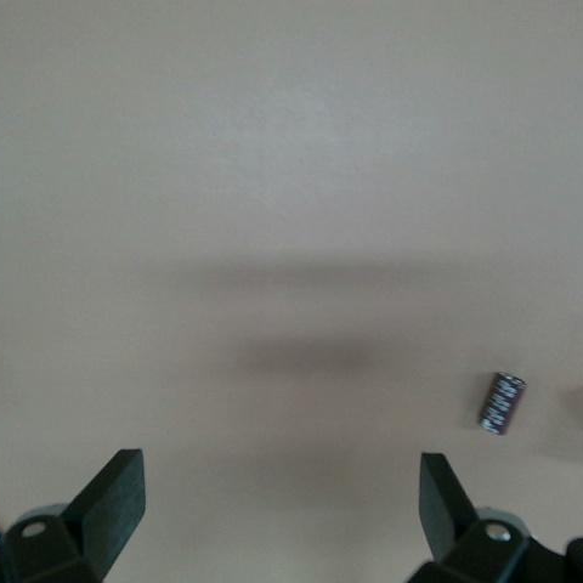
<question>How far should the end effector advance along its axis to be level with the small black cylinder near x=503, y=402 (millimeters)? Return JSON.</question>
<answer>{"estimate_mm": 315}</answer>
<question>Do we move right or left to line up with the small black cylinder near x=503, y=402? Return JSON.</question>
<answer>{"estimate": "right"}</answer>
